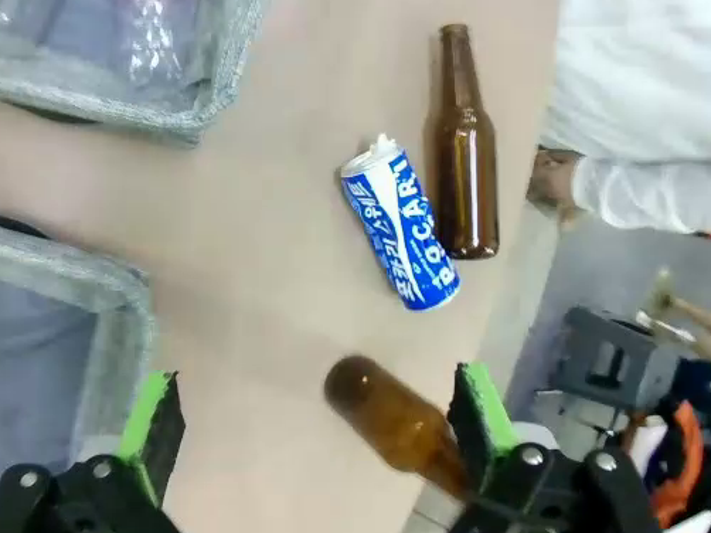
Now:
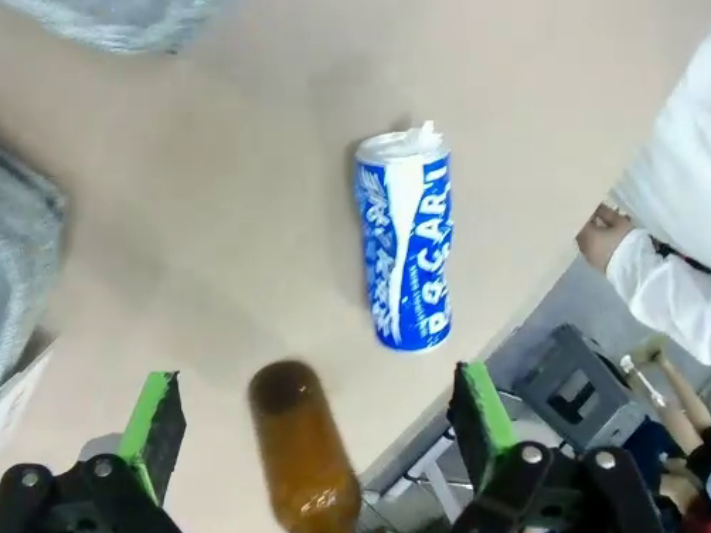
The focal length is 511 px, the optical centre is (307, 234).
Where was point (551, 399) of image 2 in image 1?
[589, 378]
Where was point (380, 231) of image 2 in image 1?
[378, 224]
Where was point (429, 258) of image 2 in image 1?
[421, 230]
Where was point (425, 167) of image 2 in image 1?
[391, 164]
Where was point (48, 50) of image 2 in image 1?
[103, 164]
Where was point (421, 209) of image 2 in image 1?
[400, 195]
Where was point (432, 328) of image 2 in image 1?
[444, 281]
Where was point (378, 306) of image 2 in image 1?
[399, 281]
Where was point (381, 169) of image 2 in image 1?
[362, 176]
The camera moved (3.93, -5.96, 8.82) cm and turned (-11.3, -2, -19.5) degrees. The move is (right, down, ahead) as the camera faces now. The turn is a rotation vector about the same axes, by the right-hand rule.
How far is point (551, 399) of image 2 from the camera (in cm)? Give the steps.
Same point in image 1: (589, 378)
Lens distortion: too large to triangulate
Estimated depth: about 165.2 cm
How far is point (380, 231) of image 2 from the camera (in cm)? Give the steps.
Same point in image 1: (378, 224)
Lens distortion: small
With the camera's turn undone = (378, 224) rotated by (11.3, 2, 19.5) degrees = (414, 151)
Parallax in y = 151 - 231 = -80 px
Pixels from centre = 151 - 234 = -83 px
Depth = (focal length * move down - pixels from centre * move ahead) / parallax = (511 * (-5.96) - (-83) * 8.82) / (-80) = (-3045.56 - (-732.06)) / (-80) = -2313.5 / (-80) = 28.9 cm
